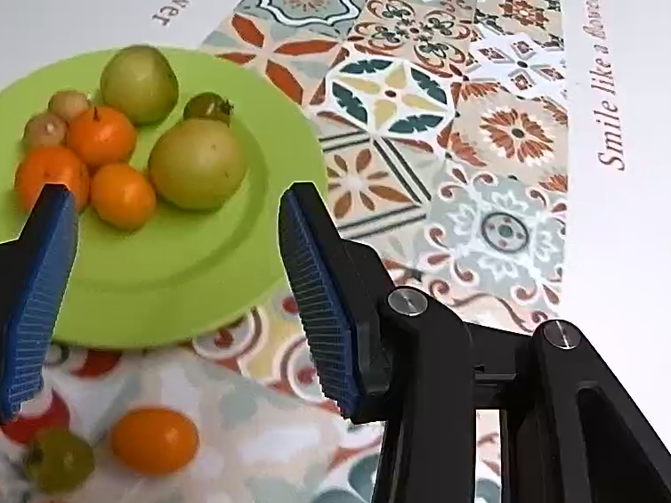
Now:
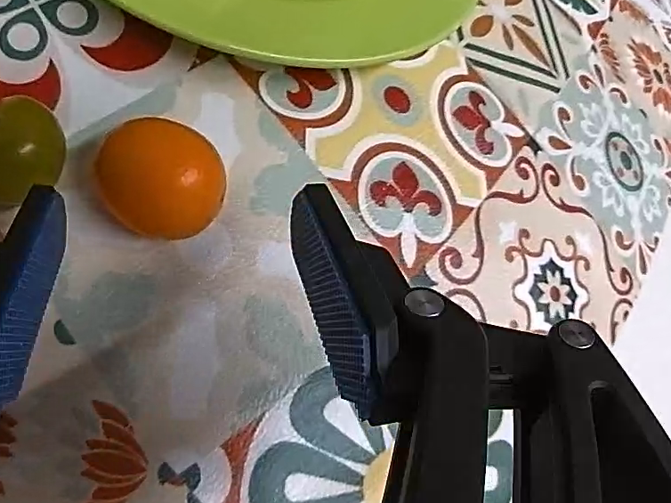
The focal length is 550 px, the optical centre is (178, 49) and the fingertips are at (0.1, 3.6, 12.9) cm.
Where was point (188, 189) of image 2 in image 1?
[174, 441]
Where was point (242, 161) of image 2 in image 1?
[204, 400]
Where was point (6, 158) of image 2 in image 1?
[60, 470]
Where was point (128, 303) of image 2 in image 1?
out of view
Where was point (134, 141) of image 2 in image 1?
[129, 427]
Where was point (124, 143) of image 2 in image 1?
[123, 430]
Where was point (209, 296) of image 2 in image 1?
[220, 489]
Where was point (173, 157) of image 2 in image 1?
[156, 427]
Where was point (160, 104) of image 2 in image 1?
[134, 390]
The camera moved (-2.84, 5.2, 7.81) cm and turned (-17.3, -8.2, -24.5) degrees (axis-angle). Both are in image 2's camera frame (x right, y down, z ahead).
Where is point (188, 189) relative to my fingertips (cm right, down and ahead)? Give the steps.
In image 1: (174, 441)
Lens distortion: too large to triangulate
Estimated depth ≈ 13.2 cm
Right of the camera = (x − centre x) × depth / focal length = (188 − 178) × 13.2 / 550 = 0.2 cm
Down from the camera = (y − centre y) × depth / focal length = (189 − 49) × 13.2 / 550 = 3.4 cm
From the fingertips = (right, down, depth) − fingertips = (0.2, 3.4, 13.2) − (0.1, 3.6, 12.9) = (0.1, -0.2, 0.3) cm
Between the fingers? yes
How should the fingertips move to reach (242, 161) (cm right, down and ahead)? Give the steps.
In image 1: (204, 400)
Lens distortion: too large to triangulate
Estimated depth ≈ 16.7 cm
Right of the camera = (x − centre x) × depth / focal length = (242 − 178) × 16.7 / 550 = 1.9 cm
Down from the camera = (y − centre y) × depth / focal length = (161 − 49) × 16.7 / 550 = 3.4 cm
From the fingertips = (right, down, depth) − fingertips = (1.9, 3.4, 16.7) − (0.1, 3.6, 12.9) = (1.8, -0.2, 3.8) cm
Between the fingers? no
